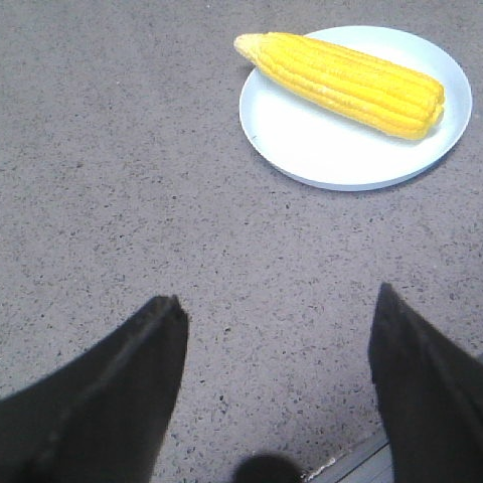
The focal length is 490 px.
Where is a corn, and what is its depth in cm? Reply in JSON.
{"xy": [374, 91], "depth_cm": 36.5}
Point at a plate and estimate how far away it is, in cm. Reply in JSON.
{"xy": [321, 148], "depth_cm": 38.8}
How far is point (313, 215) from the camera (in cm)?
35.7
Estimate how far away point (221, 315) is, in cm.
32.0
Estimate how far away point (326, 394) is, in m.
0.285
